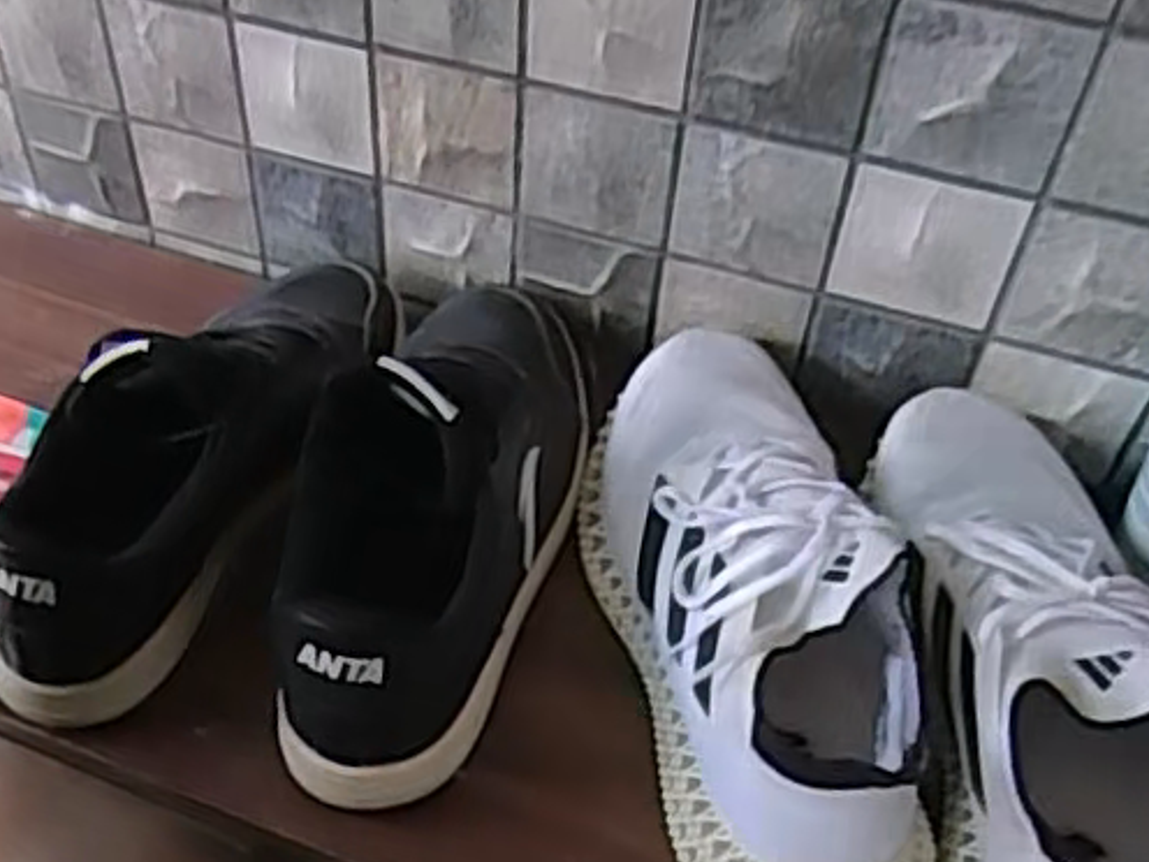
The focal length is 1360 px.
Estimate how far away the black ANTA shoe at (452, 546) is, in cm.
59.2
